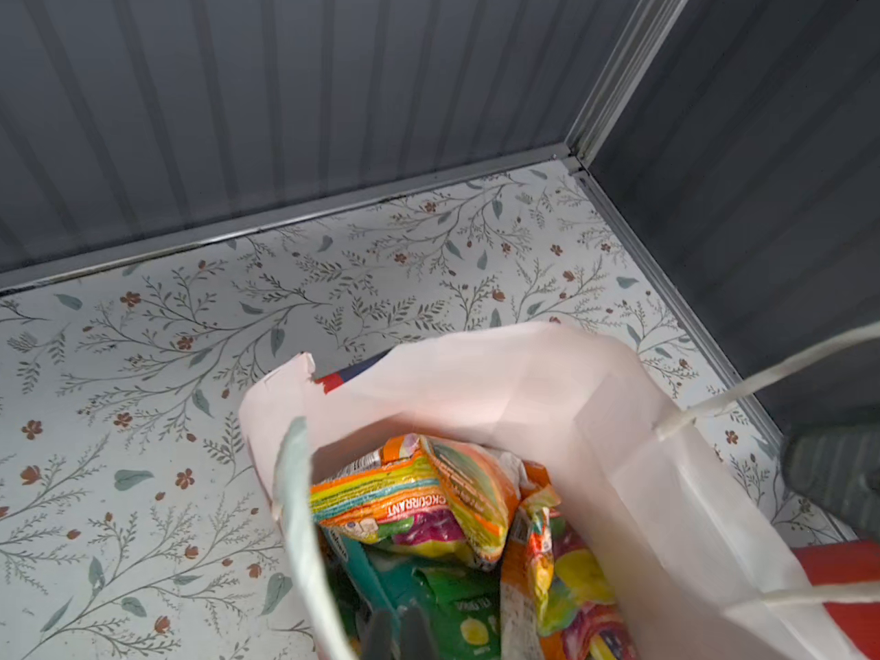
- the multicolour fruit-candy snack packet @ (x=425, y=498) breadth: 6 centimeters
- real length of the multicolour fruit-candy snack packet @ (x=425, y=498): 9 centimeters
- 3D dist the multicolour fruit-candy snack packet @ (x=425, y=498) to the green packet @ (x=397, y=582): 4 centimeters
- the multicolour fruit-candy snack packet @ (x=425, y=498) range from camera: 23 centimeters
